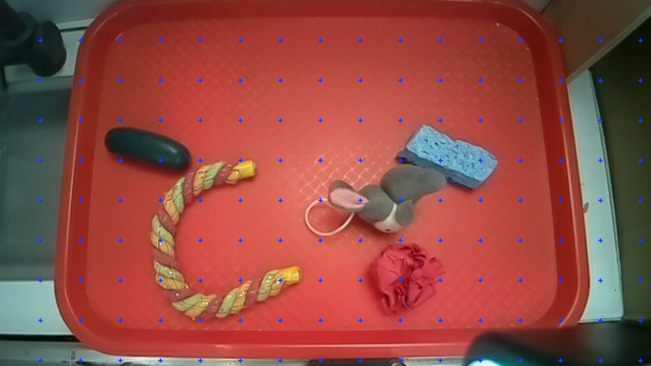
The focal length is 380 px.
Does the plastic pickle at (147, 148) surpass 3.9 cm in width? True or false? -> false
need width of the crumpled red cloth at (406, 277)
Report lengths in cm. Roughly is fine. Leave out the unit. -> 5
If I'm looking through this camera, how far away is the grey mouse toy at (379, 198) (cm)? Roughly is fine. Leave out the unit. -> 26
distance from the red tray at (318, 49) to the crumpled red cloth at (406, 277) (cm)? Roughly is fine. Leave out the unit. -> 20
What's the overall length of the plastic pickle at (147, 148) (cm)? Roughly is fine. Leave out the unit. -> 7
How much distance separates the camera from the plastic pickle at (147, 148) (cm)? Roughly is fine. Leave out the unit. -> 29
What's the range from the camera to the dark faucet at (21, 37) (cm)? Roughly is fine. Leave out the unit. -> 29
